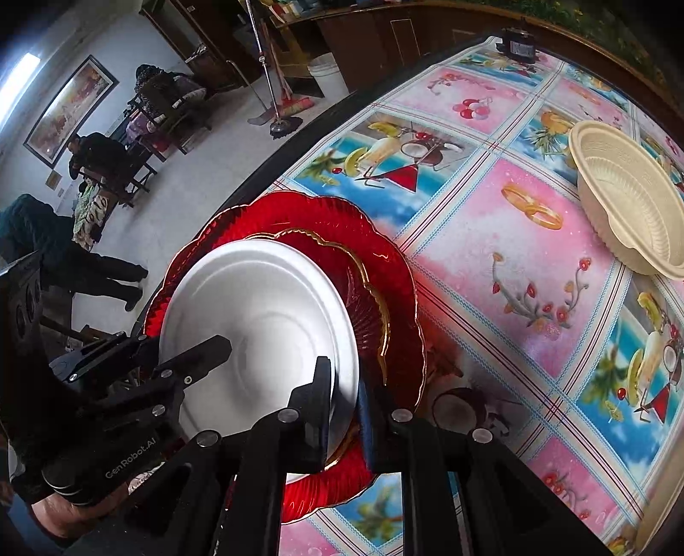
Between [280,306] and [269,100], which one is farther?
[269,100]

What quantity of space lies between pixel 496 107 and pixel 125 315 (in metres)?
2.382

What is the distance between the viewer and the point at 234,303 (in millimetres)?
163

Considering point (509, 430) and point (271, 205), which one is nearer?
point (509, 430)

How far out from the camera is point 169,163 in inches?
93.58

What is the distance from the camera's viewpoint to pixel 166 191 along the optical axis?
80.88 inches

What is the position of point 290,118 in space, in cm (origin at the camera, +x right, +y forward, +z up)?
(-36.0, 163.2, 133.3)

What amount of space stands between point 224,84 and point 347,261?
419.4 centimetres

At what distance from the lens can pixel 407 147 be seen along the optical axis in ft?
0.672

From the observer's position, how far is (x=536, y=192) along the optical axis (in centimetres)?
15.0

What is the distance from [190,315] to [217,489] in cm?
13.2

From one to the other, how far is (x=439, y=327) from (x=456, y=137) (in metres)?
0.176

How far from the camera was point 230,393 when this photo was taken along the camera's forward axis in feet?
0.526

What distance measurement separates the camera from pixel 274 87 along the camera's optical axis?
5.107ft

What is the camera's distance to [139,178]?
8.197 feet

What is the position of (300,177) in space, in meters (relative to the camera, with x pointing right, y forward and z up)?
(-0.036, 0.235, 0.114)

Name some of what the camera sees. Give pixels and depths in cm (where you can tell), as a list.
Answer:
- beige bowl [629,205]
- fruit-print tablecloth [492,240]: 15.4 cm

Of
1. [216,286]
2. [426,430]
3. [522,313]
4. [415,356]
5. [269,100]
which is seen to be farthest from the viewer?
[269,100]
